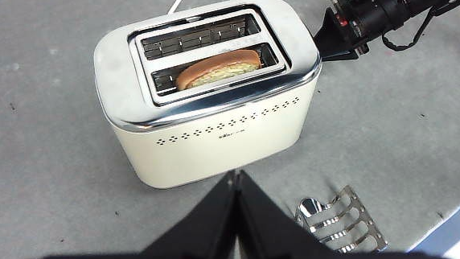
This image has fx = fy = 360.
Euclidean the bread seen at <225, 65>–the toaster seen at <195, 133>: 8.1 cm
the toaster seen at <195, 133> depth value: 39.1 cm
